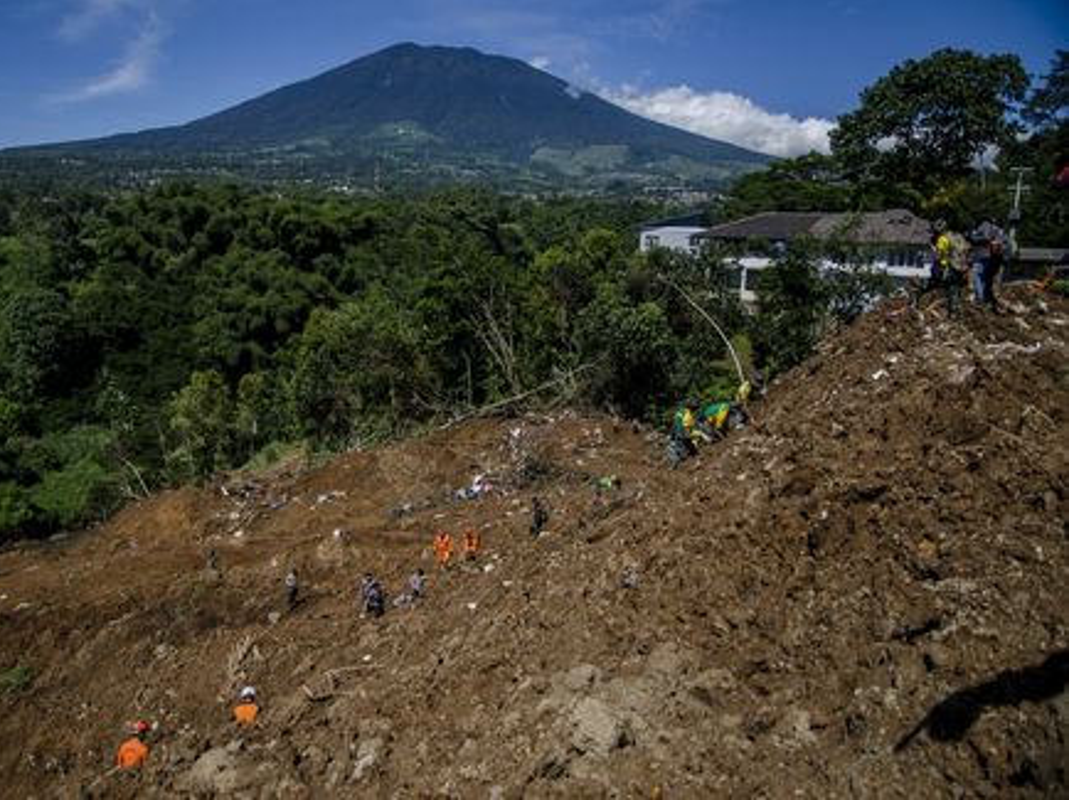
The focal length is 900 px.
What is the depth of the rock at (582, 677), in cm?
603.9
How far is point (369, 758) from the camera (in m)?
6.293
